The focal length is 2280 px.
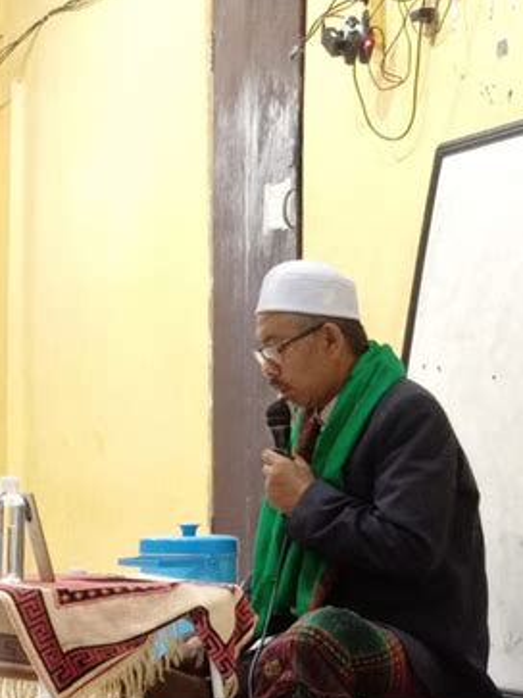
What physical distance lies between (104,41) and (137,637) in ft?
17.4

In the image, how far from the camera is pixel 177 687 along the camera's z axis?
15.6ft

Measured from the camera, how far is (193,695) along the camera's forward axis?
474cm

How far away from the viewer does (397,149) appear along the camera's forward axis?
21.3 feet

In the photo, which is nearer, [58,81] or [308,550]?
[308,550]

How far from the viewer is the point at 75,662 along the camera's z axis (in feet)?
14.7

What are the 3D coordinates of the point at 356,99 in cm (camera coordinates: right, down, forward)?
(28, -75, 679)

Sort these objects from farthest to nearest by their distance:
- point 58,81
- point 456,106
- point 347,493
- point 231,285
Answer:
point 58,81
point 231,285
point 456,106
point 347,493

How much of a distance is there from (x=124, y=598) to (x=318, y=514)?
17.3 inches

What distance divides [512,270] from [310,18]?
1873 millimetres

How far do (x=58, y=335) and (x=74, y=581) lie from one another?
5504mm

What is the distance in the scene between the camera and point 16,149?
10.9 meters

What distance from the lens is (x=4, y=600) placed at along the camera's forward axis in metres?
4.40

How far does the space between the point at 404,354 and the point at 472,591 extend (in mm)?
1473

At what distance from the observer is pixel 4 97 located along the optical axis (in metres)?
11.1

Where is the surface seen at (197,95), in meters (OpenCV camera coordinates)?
(-0.24, -0.93, 8.30)

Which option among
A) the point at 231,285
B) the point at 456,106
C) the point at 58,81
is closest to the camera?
the point at 456,106

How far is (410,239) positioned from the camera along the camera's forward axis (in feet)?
20.8

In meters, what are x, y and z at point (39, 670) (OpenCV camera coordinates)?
(-0.43, 0.62, 4.43)

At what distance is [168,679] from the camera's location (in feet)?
15.6

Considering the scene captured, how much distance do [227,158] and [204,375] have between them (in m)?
0.80

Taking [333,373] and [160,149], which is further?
[160,149]

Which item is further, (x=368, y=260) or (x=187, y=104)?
(x=187, y=104)
